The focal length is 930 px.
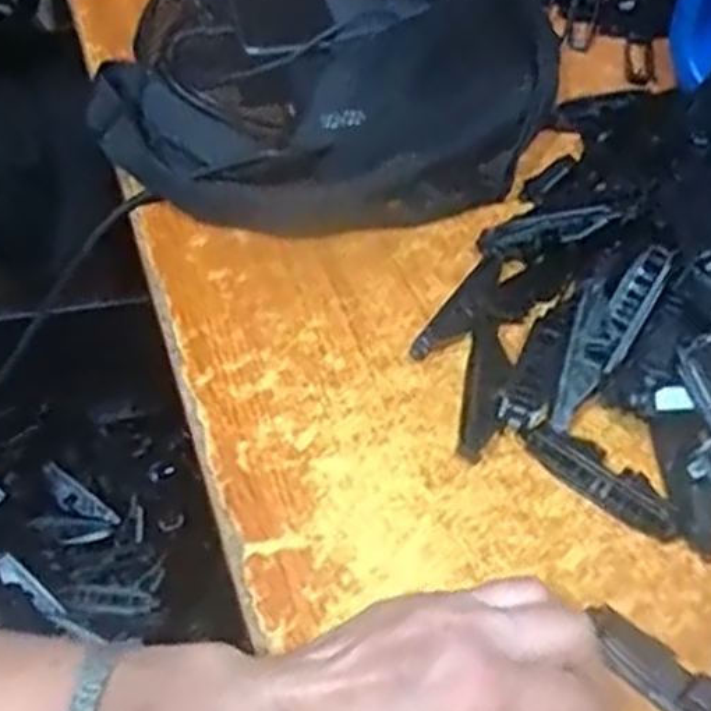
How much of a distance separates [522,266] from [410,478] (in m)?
0.14

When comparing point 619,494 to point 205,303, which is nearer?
point 619,494

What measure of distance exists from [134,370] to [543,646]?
2.180ft

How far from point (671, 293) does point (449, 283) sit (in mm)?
113

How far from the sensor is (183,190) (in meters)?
0.52

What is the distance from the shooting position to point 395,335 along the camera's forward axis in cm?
47.6

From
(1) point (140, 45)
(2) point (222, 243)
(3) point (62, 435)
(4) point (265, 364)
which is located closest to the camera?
(4) point (265, 364)

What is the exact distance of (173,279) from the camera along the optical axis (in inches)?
19.44

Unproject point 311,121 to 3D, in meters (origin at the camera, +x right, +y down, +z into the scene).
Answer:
(-0.024, -0.128, 0.507)

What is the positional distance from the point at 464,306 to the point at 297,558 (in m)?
0.16

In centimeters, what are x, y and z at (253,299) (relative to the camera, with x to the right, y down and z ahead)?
(-5.3, -2.9, 48.5)

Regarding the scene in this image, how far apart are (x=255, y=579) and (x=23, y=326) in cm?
53.2

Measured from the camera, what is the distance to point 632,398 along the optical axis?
42.4cm

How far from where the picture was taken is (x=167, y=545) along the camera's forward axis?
2.575 feet

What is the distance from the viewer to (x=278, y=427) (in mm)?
440

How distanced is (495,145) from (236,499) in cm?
25.8

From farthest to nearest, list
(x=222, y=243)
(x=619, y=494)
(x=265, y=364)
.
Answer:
(x=222, y=243) → (x=265, y=364) → (x=619, y=494)

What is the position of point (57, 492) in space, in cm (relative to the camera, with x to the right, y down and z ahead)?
(-24.8, 11.4, 79.0)

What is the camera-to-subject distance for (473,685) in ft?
0.99

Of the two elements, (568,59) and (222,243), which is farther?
(568,59)

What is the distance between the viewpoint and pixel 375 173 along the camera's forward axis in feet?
1.72

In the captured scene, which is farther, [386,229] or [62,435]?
[62,435]

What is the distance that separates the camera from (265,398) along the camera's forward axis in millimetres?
449
